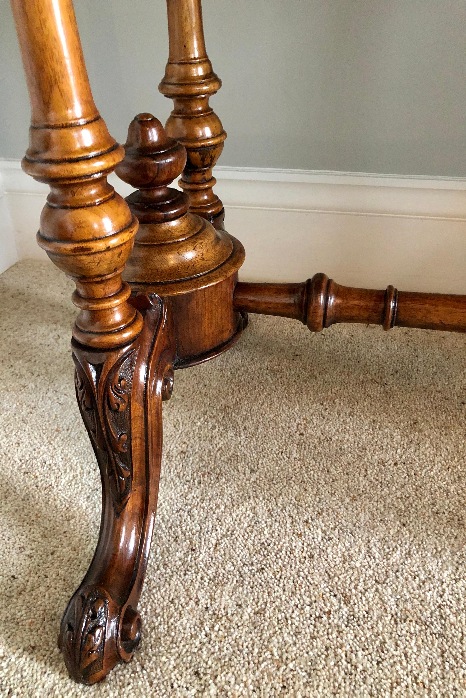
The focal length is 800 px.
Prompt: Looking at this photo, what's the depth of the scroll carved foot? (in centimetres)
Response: 62.9 centimeters

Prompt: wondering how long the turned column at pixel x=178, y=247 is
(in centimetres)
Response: 22.6 centimeters

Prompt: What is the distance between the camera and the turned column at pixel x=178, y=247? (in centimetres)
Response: 72.7 centimeters

